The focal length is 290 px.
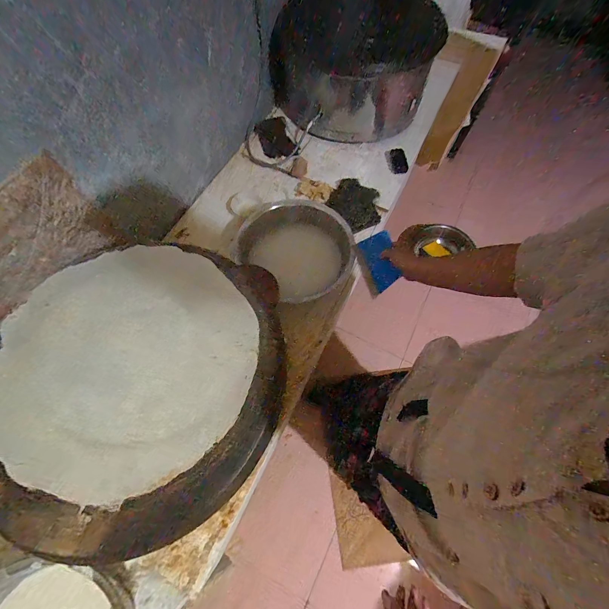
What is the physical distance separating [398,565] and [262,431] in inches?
43.57

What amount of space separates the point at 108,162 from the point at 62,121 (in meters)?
0.125

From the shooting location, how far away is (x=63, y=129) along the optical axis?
60.7 cm

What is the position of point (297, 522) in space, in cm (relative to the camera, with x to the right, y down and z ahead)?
(-2.7, 89.1, 120.3)

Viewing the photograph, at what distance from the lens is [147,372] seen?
0.522m

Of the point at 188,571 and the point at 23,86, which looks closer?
the point at 23,86

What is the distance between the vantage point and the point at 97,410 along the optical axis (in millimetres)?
496

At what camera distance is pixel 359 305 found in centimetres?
136.9

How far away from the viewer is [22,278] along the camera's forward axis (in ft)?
2.059

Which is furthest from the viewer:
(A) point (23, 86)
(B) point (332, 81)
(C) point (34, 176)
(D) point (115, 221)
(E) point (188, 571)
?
(B) point (332, 81)

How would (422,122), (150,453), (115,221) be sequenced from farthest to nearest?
(422,122)
(115,221)
(150,453)

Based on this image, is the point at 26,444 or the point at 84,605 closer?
the point at 26,444

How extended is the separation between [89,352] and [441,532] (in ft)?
2.075

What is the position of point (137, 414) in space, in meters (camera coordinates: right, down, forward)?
(-0.281, 0.185, 0.494)

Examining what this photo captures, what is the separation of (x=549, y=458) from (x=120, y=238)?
3.234 feet

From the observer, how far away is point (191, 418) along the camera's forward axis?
1.620 ft

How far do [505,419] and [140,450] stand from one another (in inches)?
21.89

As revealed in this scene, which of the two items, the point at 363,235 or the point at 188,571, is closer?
the point at 188,571

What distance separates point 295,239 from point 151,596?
915mm

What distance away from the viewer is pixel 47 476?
45.5 cm

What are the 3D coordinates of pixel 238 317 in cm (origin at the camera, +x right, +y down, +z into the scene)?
(-12.6, 2.5, 55.9)

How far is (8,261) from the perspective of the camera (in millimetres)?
602

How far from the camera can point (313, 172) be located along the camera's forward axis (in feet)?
3.608
